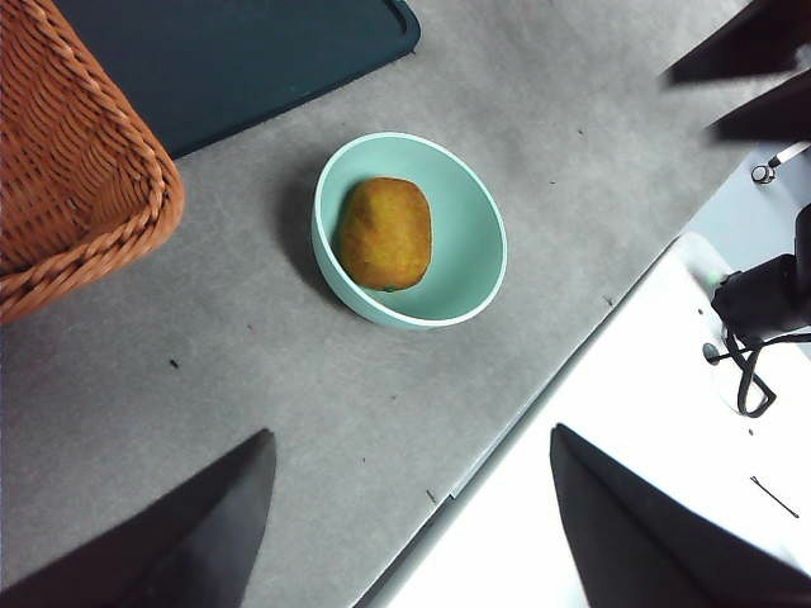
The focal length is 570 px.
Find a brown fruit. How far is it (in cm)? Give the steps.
Pixel: (383, 233)
Edge pixels: (384, 177), (384, 290)
Apparent span = 290 − 177 = 113 px
Actual span ≈ 6.7 cm
Distance = focal length × actual span ÷ apparent span = 570 × 6.7 ÷ 113 = 33.8 cm
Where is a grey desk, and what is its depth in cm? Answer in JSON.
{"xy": [255, 367], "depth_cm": 31.1}
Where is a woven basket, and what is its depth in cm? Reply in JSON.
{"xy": [76, 190], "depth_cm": 28.4}
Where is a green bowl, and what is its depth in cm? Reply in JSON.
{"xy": [472, 283], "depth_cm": 35.5}
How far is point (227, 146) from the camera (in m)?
0.35
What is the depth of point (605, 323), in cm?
44.4
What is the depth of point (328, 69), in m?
0.40
